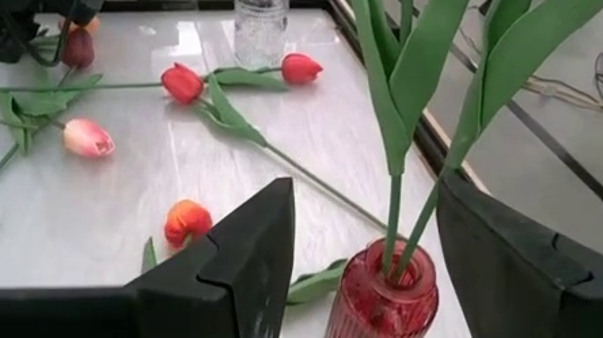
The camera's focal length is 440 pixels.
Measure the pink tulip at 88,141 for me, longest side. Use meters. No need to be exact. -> Along its longest axis, the pink tulip at 88,141 measures 0.05 m.
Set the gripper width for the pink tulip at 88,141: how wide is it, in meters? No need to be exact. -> A grasp on the pink tulip at 88,141 requires a jaw opening of about 0.03 m.
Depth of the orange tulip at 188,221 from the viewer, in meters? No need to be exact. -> The camera sees the orange tulip at 188,221 at a depth of 0.34 m.
